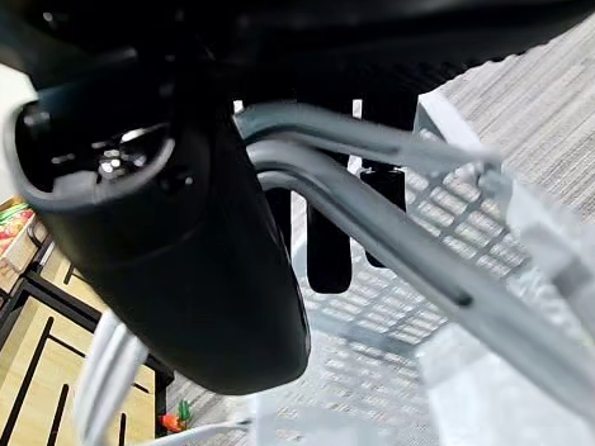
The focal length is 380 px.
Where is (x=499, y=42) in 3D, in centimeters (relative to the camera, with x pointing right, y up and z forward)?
(3.3, 2.9, 6.1)

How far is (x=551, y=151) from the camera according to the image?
39.23 inches

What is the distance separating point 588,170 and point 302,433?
94.8cm

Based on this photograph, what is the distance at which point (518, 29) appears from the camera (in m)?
0.060

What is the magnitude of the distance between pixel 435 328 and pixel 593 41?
1.284 metres

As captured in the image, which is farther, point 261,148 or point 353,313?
point 353,313

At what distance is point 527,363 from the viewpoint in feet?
0.306

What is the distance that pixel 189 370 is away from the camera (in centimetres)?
7.4

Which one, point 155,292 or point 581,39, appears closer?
point 155,292

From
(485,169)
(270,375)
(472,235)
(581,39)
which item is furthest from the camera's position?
(581,39)

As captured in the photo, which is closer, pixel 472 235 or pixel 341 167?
pixel 341 167

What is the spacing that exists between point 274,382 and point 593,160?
3.564ft

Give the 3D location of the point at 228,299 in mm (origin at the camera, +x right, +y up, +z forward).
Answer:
(-11, -12, 62)

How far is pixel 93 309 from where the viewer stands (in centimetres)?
125.2

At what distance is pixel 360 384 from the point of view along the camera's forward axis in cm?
33.5

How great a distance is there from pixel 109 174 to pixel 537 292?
0.312 metres

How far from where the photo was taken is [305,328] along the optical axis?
82 mm

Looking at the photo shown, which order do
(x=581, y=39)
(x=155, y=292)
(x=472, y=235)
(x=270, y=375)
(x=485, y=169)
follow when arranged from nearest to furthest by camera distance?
(x=155, y=292) < (x=270, y=375) < (x=485, y=169) < (x=472, y=235) < (x=581, y=39)

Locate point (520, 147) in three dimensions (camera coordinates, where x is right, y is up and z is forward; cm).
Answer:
(63.4, 21.5, 108.2)

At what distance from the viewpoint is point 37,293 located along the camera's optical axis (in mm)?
1057

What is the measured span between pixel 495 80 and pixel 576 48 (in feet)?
0.822

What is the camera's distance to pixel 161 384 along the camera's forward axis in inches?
49.74

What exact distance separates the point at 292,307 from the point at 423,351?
1.182 ft
